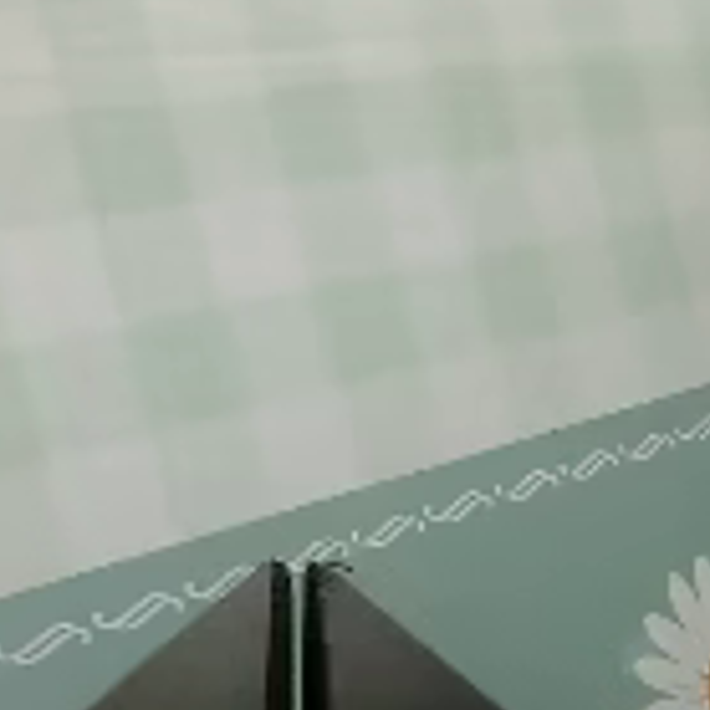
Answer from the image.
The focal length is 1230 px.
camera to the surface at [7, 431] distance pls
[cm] 40 centimeters.
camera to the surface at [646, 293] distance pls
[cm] 55 centimeters.
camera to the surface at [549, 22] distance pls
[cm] 54 centimeters.
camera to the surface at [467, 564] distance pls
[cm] 48 centimeters.
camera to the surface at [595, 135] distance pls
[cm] 55 centimeters.
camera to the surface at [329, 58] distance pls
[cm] 48 centimeters.
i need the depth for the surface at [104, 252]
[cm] 42 centimeters.
